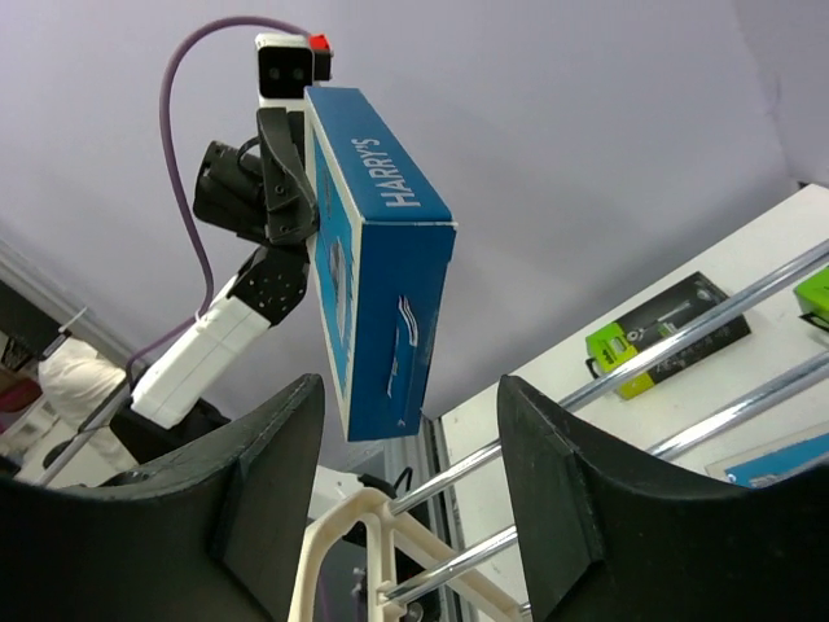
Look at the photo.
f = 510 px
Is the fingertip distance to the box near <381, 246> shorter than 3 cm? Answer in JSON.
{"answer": false}
